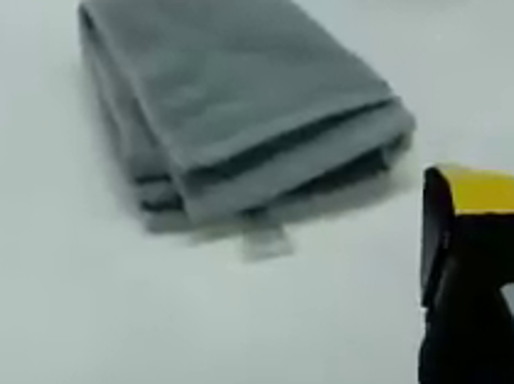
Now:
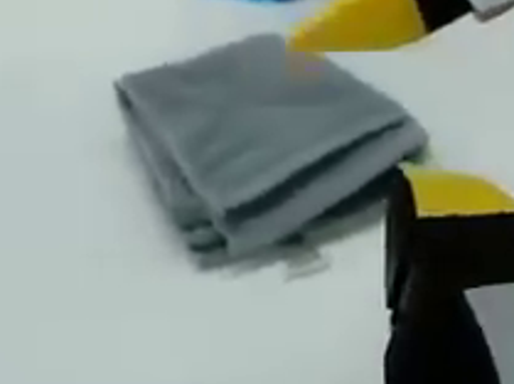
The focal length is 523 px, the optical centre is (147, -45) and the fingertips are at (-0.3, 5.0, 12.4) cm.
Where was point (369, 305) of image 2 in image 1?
[349, 295]
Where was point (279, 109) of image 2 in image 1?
[255, 63]
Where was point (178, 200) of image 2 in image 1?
[136, 148]
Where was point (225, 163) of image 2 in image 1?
[193, 114]
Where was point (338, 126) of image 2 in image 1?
[321, 94]
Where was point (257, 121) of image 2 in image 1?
[230, 73]
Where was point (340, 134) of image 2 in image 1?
[324, 103]
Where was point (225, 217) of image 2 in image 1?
[186, 176]
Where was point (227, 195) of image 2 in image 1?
[193, 151]
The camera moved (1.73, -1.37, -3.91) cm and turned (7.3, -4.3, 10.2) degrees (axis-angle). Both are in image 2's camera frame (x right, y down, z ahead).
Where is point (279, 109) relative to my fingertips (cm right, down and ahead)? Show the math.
Match in image 1: (255, 63)
Lens distortion: large, but it has little effect on this depth
Without the rotation = (255, 63) rotated by (-7.3, 4.3, -10.2) degrees = (326, 111)
Disparity in x = 326 - 279 = 47 px
Pixels from centre = 326 - 147 = 179 px
Depth = (focal length * move right - pixels from centre * move ahead) / disparity = (523 * 1.73 - 179 * (-3.91)) / 47 = (904.79 - (-699.89)) / 47 = 1604.68 / 47 = 34.1 cm
Right of the camera ≈ 9.0 cm
Down from the camera ≈ 10.6 cm
From the fingertips = (right, down, depth) - fingertips = (9.0, 10.6, 34.1) - (-0.3, 5.0, 12.4) = (9.3, 5.6, 21.7) cm
Between the fingers? no
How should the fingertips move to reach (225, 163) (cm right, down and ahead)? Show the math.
Match in image 1: (193, 114)
Lens distortion: large, but it has little effect on this depth
Without the rotation = (193, 114) rotated by (-7.3, 4.3, -10.2) degrees = (271, 177)
Disparity in x = 271 - 225 = 46 px
Pixels from centre = 271 - 147 = 124 px
Depth = (focal length * move right - pixels from centre * move ahead) / disparity = (523 * 1.73 - 124 * (-3.91)) / 46 = (904.79 - (-484.84)) / 46 = 1389.63 / 46 = 30.2 cm
Right of the camera ≈ 4.8 cm
Down from the camera ≈ 12.8 cm
From the fingertips = (right, down, depth) - fingertips = (4.8, 12.8, 30.2) - (-0.3, 5.0, 12.4) = (5.1, 7.8, 17.8) cm
Between the fingers? no
